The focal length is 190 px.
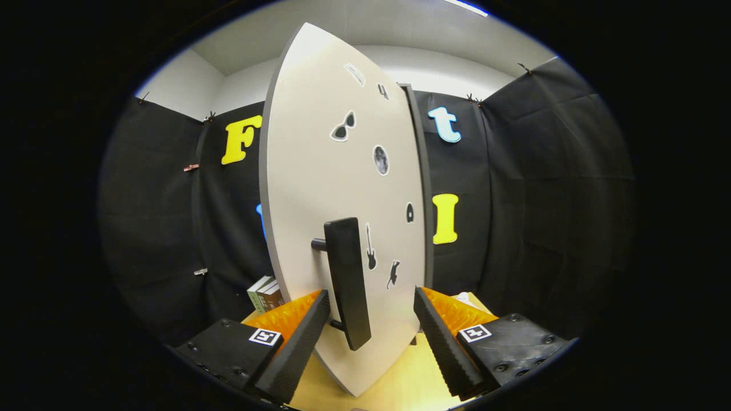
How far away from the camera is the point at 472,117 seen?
102.3 cm

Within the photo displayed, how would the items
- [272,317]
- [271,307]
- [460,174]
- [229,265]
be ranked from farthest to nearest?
[460,174] > [229,265] > [271,307] > [272,317]

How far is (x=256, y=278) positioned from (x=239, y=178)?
2.155 ft

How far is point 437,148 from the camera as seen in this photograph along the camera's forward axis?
1.031m

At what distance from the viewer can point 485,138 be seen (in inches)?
40.89

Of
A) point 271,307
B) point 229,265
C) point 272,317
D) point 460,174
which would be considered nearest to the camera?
point 272,317

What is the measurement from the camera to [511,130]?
0.827 metres

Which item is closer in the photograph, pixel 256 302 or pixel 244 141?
pixel 256 302

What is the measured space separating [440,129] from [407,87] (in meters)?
0.731

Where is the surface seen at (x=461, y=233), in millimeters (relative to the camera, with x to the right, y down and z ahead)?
(592, 149, 1096)

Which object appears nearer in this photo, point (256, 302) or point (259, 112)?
point (256, 302)

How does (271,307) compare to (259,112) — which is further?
(259,112)

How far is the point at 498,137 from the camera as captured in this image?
0.953m

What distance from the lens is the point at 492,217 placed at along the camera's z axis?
107.9 cm

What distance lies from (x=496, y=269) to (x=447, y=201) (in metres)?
0.680

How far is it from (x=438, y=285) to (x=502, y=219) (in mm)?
673

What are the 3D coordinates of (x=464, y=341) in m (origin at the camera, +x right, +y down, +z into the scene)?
(0.046, 0.071, 0.060)

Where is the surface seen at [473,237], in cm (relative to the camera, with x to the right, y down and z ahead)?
(69.5, 18.5, 110.5)

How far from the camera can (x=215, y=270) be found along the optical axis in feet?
2.562

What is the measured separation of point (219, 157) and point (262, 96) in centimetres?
59.4

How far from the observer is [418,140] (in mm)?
428

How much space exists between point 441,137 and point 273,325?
1.235 m

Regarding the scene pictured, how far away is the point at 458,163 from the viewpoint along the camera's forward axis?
105.0cm
